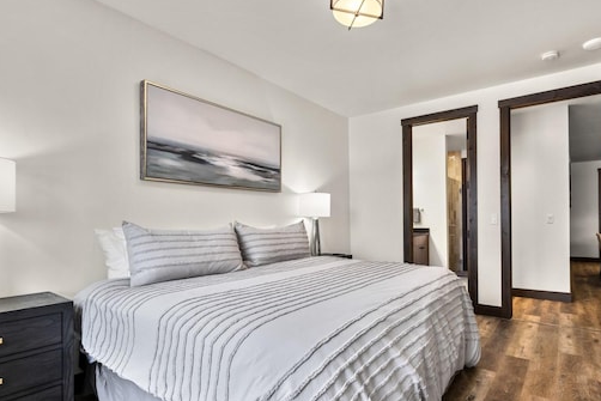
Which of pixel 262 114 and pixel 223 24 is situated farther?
pixel 262 114

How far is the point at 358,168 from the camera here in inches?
187

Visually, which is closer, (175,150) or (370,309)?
(370,309)

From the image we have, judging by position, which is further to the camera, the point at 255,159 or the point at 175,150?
the point at 255,159

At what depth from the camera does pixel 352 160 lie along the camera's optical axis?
15.8 ft

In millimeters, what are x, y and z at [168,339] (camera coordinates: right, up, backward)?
(-510, -542, -1377)

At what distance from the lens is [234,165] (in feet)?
10.4

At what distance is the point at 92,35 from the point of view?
2393 millimetres

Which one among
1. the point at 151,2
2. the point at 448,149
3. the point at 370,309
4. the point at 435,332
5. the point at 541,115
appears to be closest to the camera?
the point at 370,309

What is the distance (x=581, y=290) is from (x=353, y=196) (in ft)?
11.5

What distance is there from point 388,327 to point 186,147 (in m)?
2.11

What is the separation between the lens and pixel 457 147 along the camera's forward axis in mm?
6434

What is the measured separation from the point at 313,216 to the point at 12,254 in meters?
2.40

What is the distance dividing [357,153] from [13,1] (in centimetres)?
358

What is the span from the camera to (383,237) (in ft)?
14.6

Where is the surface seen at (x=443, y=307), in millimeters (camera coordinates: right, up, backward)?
(815, -607, -1923)

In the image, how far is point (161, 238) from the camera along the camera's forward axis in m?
2.18

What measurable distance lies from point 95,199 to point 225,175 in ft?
3.37

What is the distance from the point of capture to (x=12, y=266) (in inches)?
77.9

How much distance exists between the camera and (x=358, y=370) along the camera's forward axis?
1.12 meters

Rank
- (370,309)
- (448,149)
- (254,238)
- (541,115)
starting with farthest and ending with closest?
1. (448,149)
2. (541,115)
3. (254,238)
4. (370,309)

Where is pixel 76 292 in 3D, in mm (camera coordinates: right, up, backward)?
(-1343, -560, -2186)

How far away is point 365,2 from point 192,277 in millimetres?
1922
